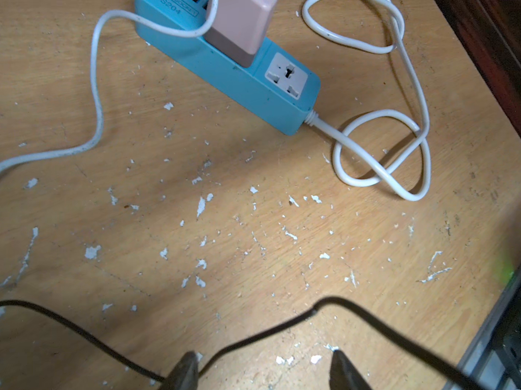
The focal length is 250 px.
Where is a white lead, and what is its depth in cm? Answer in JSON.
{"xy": [96, 95], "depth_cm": 16.7}
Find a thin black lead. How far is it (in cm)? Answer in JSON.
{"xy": [50, 314], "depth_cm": 13.5}
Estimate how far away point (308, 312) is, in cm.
19.3
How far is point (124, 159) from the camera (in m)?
0.171
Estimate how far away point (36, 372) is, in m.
0.127
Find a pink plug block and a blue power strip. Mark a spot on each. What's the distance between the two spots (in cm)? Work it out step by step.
Pink plug block: pixel (238, 26), depth ≈ 17.0 cm
Blue power strip: pixel (241, 76), depth ≈ 19.9 cm
Offset in the image plane ≈ 1.6 cm
Depth offset = 19.9 − 17.0 = 2.9 cm
Distance = √(offset in the image plane² + depth offset²) = √(1.6² + 2.9²) = 3.3 cm
